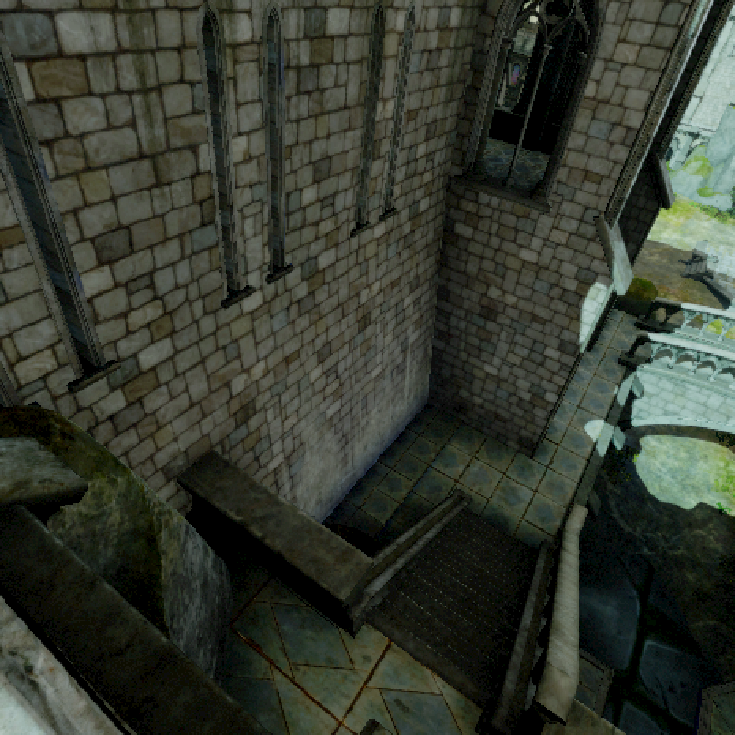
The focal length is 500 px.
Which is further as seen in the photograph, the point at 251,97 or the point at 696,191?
the point at 696,191

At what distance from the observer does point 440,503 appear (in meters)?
12.6

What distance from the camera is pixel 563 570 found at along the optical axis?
29.8 feet

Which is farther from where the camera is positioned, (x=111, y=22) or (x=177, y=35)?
(x=177, y=35)

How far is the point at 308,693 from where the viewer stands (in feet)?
21.8

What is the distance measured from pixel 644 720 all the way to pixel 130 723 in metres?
19.5

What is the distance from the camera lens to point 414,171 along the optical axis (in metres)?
10.5

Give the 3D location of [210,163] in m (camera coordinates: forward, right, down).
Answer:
(6.08, -1.89, -2.47)

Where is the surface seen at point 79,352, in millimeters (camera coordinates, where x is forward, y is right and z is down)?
(6138, -3439, -189)

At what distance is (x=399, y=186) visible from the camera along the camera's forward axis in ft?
33.7

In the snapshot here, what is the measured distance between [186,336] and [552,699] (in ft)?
20.6

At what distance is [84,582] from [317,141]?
6720 mm

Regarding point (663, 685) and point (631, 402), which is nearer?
point (663, 685)

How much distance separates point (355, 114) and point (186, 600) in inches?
283

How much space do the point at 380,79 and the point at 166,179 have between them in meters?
4.35

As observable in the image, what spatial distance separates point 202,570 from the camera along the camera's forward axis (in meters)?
6.03

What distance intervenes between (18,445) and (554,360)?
12028mm

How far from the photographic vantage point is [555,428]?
16123 mm

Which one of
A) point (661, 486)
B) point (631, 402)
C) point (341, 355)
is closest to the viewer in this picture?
point (341, 355)

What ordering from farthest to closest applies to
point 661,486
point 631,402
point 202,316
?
point 661,486, point 631,402, point 202,316

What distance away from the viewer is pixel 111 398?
21.0 feet

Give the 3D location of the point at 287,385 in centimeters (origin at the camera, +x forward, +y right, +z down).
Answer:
(950, -148, 33)

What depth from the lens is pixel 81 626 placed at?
7.92 ft
